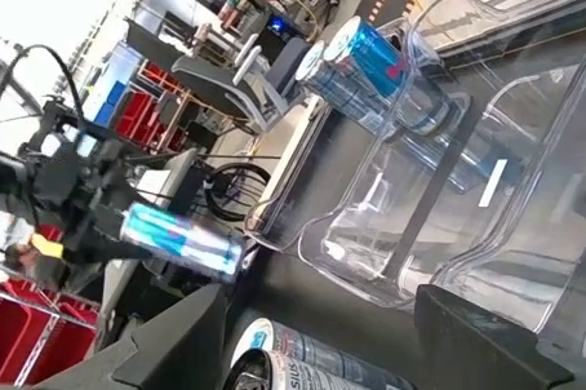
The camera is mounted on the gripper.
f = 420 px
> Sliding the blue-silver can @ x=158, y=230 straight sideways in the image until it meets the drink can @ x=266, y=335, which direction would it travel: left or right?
right
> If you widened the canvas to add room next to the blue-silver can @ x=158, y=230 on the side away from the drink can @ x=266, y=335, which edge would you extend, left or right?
left
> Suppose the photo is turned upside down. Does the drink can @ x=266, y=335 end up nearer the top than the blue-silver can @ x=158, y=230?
yes
